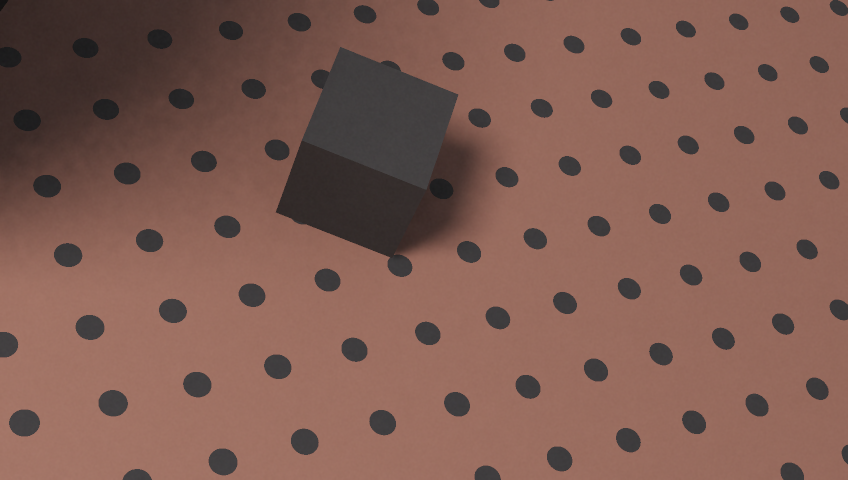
Checking: how far is the block at (367, 153) from my camera right now? Roughly is fine. -> 0.56 meters.
Please identify which of the spot at (77, 418) and the spot at (270, 45) is nearest the camera. -> The spot at (77, 418).
What is the distance between the camera and the spot at (833, 127)? Roughly is fine. -> 0.71 meters.
Is the distance from the camera to the spot at (394, 179) smaller than the distance from the camera to the spot at (368, 9)? Return a boolean. -> True
distance from camera to the spot at (363, 225)? Roughly is fine. -> 0.59 meters.
i need the depth for the spot at (67, 253)
Roughly is fine. -> 0.56 meters.
Not the pixel distance, the real one: how far is the block at (367, 153) from the spot at (368, 9)? Roughly is fine. -> 0.13 meters.
